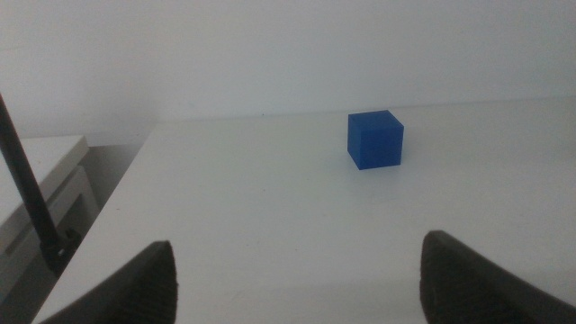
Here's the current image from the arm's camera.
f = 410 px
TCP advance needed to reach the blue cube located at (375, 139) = 34.2 cm
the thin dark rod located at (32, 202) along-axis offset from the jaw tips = 30.8 cm
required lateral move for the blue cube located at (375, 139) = right
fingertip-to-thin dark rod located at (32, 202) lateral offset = left: 28.6 cm
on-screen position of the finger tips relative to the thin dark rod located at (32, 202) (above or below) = below
